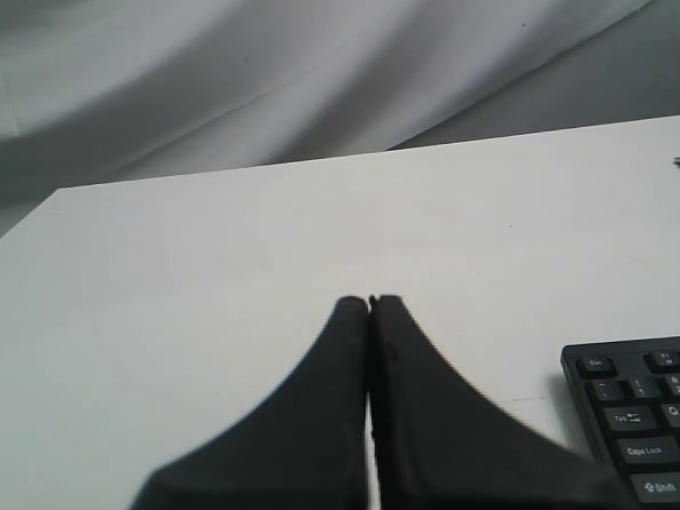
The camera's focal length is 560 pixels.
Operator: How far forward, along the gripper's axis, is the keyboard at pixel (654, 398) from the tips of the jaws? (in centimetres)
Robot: 13.4cm
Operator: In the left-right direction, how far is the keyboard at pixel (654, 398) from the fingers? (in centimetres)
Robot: right by 14.5cm
